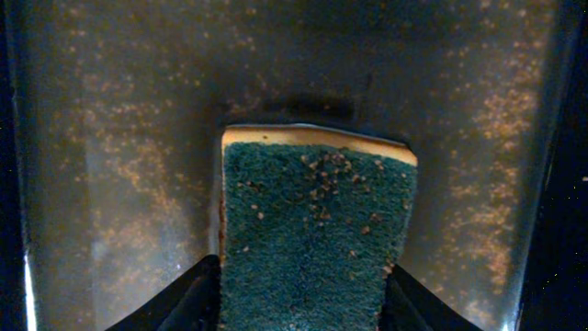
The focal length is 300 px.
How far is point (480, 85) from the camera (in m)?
0.094
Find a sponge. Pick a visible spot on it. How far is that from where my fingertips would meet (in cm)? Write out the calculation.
Where the fingertips would meet: pixel (293, 271), depth ≈ 9.5 cm
Sponge: pixel (319, 185), depth ≈ 7.5 cm
Forward = object depth - fingertip depth = 7.5 - 9.5 = -2.0 cm
Right of the fingertips ≈ 0.7 cm
Down from the fingertips ≈ -2.9 cm
Straight-line distance = sqrt(forward^2 + right^2 + down^2) = sqrt((-2.0)^2 + 0.7^2 + (-2.9)^2) = 3.6 cm
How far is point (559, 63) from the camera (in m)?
0.091
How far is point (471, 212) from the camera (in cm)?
10.1
